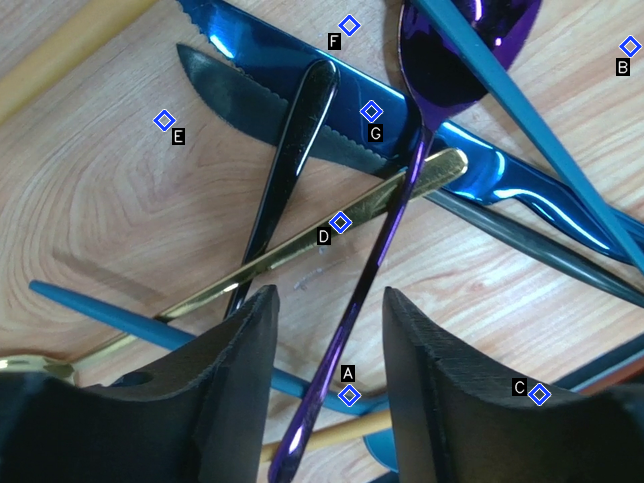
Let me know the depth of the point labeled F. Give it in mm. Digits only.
124

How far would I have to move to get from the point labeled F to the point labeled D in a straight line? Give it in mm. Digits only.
58

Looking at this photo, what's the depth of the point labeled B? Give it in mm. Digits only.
137

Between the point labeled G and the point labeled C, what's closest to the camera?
point labeled C

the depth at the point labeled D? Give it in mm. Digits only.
142

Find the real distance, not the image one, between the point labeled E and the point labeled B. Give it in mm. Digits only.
148

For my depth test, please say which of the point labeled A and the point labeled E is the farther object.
point labeled A

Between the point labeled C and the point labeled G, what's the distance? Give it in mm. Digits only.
94

